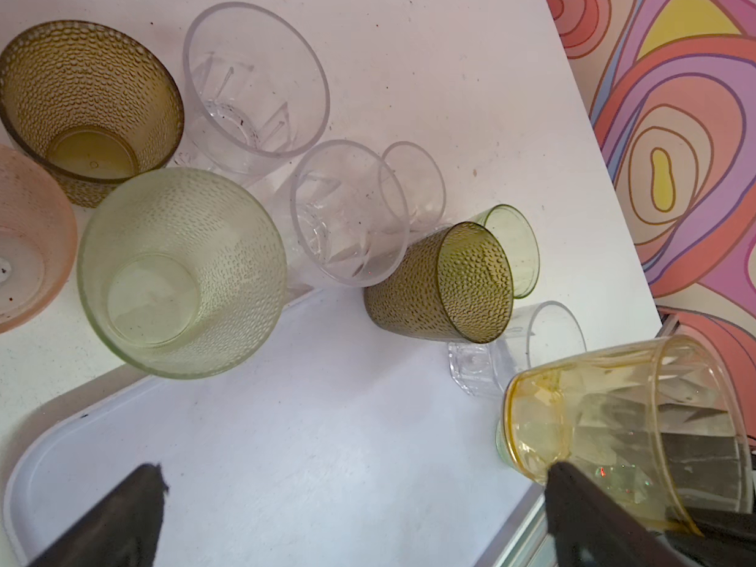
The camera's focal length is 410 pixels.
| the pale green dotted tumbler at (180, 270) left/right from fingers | left by 109 mm |
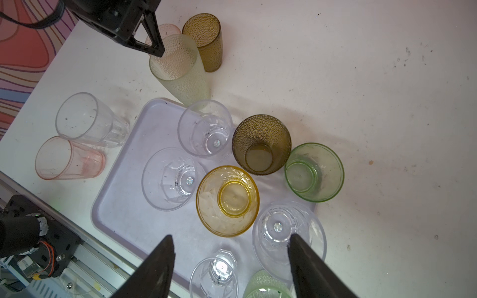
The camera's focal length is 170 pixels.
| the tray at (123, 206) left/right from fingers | left by 203 mm |
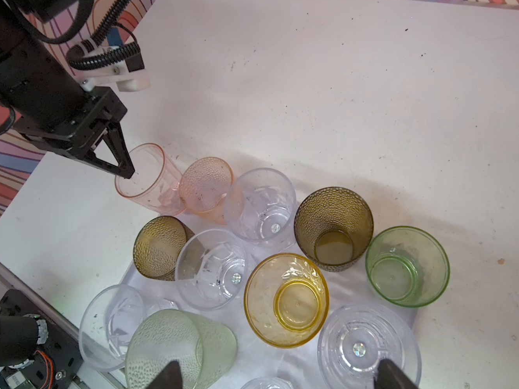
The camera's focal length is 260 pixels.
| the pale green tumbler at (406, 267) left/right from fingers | right by 161 mm |
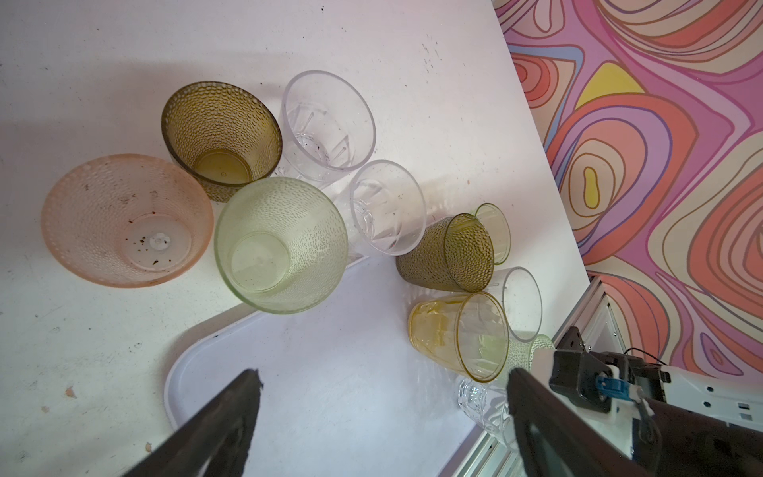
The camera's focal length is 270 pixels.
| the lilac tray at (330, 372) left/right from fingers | left by 52 mm |
